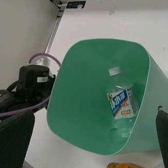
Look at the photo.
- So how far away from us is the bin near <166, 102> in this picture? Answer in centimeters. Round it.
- 40 cm
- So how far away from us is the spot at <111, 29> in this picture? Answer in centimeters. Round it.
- 73 cm
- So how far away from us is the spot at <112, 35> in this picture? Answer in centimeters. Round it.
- 72 cm
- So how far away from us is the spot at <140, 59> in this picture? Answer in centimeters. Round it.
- 42 cm
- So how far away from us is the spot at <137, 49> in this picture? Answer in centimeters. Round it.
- 37 cm
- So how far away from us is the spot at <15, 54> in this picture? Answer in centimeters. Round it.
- 90 cm
